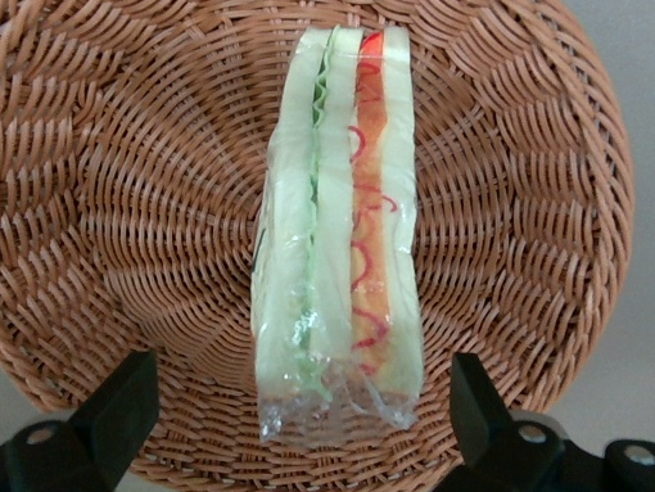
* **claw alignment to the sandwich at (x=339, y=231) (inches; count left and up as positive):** [-0.4, 1.7]
